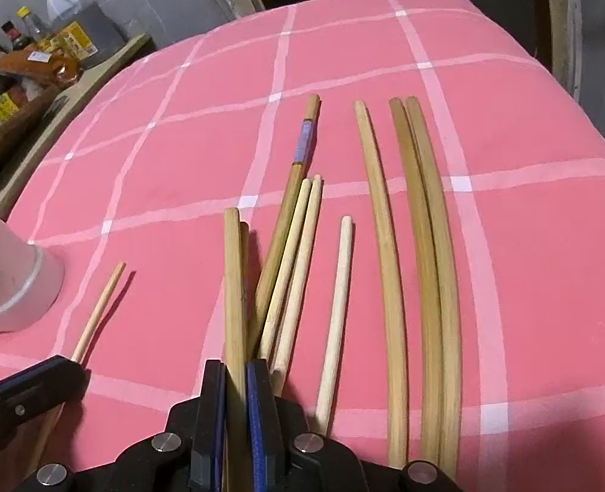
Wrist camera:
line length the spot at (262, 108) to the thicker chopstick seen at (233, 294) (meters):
0.154
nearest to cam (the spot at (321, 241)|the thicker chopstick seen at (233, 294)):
thicker chopstick seen at (233, 294)
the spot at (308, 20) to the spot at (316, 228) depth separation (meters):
0.148
